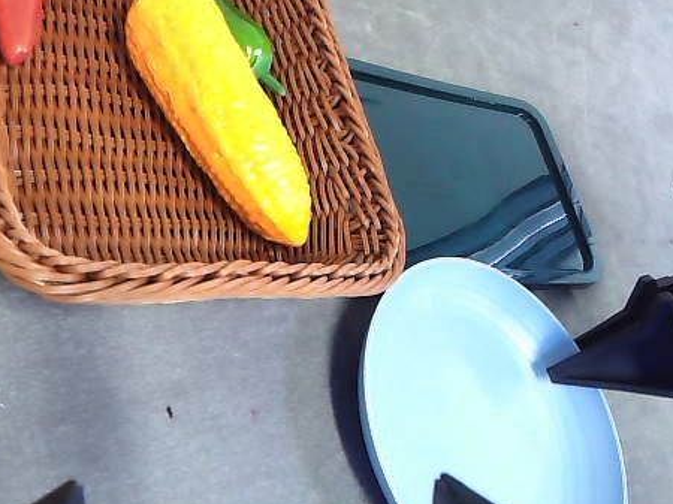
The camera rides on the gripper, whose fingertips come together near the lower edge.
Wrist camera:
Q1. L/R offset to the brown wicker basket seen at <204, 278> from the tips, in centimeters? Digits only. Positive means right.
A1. -2.3

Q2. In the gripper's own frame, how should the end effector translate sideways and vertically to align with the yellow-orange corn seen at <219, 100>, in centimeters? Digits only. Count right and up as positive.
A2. -2.0, 6.2

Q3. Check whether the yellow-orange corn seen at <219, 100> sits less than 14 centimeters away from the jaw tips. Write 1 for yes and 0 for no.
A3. 0

